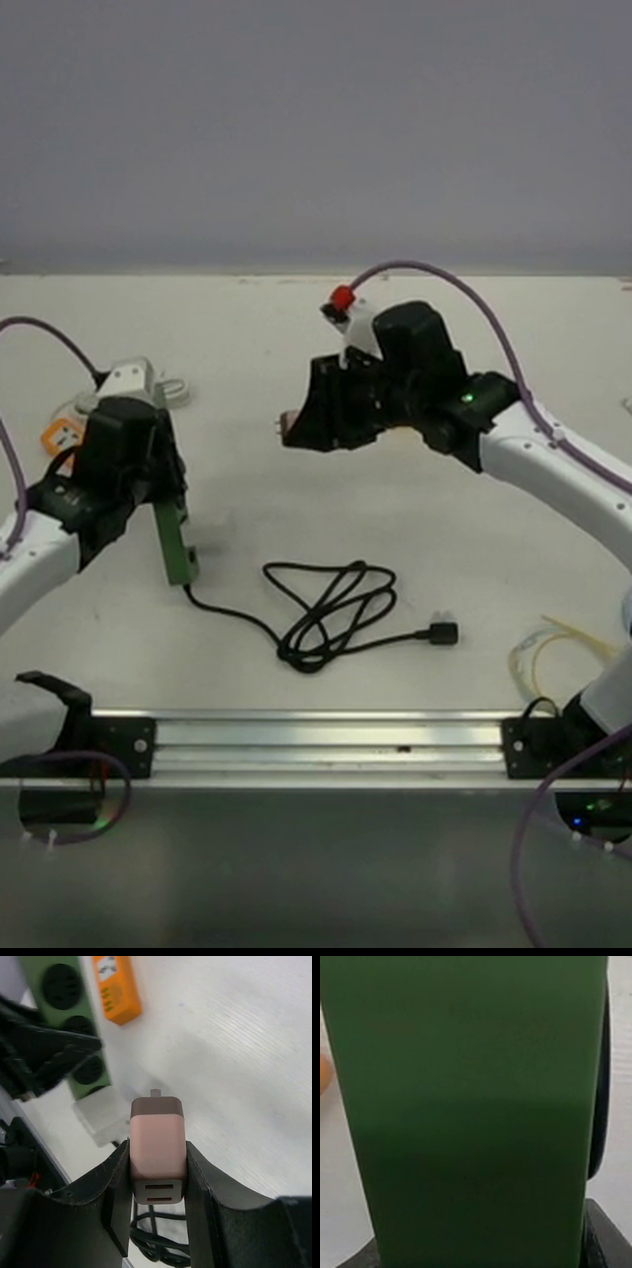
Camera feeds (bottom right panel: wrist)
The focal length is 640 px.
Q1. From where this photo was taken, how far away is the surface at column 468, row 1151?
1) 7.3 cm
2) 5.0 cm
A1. 1) 7.3 cm

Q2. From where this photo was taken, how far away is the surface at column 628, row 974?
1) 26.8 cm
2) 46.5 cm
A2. 1) 26.8 cm

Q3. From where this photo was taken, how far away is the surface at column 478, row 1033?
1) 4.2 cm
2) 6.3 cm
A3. 2) 6.3 cm

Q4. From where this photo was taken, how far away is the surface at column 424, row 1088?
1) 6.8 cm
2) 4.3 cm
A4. 1) 6.8 cm

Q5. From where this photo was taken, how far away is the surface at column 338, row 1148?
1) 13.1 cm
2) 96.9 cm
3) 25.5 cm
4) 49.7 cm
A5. 3) 25.5 cm

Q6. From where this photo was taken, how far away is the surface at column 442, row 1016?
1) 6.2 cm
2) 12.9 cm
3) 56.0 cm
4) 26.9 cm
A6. 1) 6.2 cm

